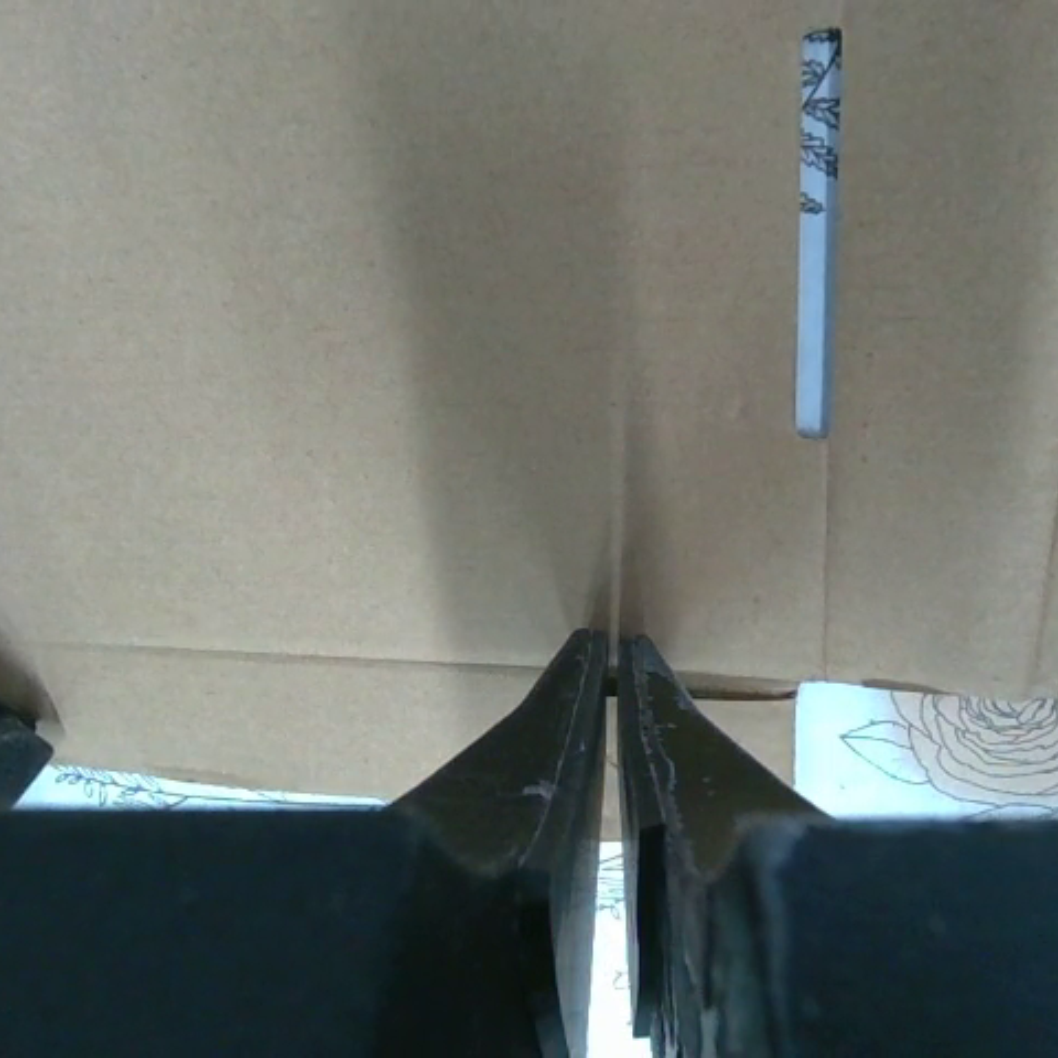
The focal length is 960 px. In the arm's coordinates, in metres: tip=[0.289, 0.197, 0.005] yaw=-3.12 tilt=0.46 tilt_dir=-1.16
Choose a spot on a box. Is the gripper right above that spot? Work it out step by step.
Box: at (232, 369)
Going straight down, the gripper lands at: (611, 652)
Gap right in the image ≈ -0.056 m
Gap up in the image ≈ 0.044 m
Image right, in the arm's axes = (cos(yaw), sin(yaw)) = (cos(-3.12), sin(-3.12)) = (-1.000, -0.022)
Image up, in the arm's axes = (-sin(yaw), cos(yaw)) = (0.022, -1.000)
Move = gap right * image right + gap up * image up = -0.056 * (-1.000, -0.022) + 0.044 * (0.022, -1.000) = (0.057, -0.043) m
New position = tip + move = (0.289, 0.197) + (0.057, -0.043) = (0.346, 0.154) m
Length of the move = sqrt(0.057^2 + (-0.043)^2) = 0.071 m
Lined up (within 0.02 m)? 0.071 >= 0.02, so no
